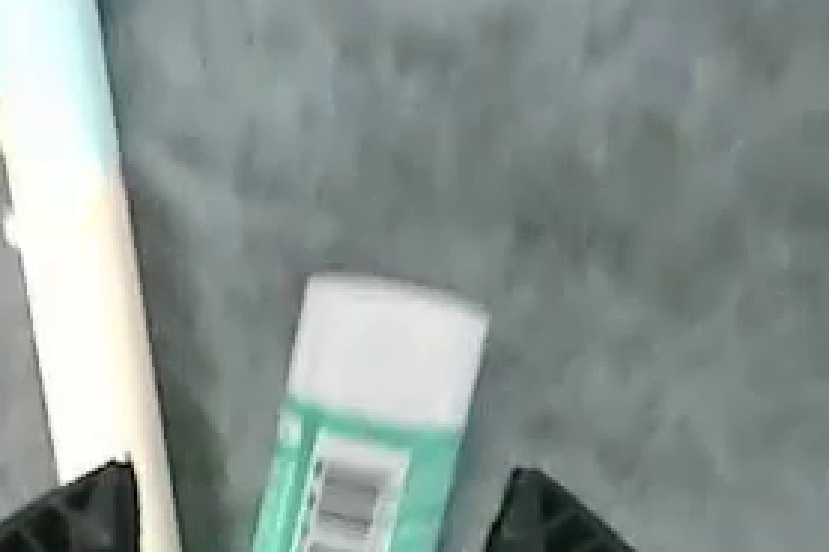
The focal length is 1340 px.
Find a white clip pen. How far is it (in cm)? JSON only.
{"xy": [55, 123], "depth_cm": 14.3}
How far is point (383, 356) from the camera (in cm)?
14.2
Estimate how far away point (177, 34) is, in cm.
15.0
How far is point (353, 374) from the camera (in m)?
0.142
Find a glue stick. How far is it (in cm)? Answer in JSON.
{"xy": [386, 362], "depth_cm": 14.2}
